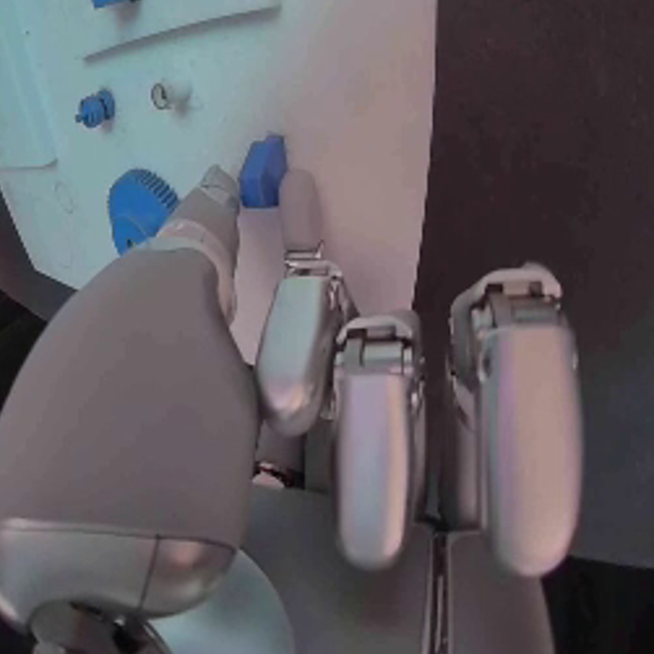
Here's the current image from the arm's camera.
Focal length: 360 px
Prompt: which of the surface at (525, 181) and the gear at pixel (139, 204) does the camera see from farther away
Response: the gear at pixel (139, 204)

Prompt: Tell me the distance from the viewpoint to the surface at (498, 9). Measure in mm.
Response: 93 millimeters

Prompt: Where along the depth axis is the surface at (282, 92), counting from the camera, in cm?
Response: 13.0 centimeters

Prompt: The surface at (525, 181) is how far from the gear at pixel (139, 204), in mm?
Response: 185 millimeters

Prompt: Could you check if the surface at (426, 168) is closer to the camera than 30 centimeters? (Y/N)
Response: Y

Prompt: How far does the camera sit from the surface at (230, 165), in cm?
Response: 15.8 centimeters

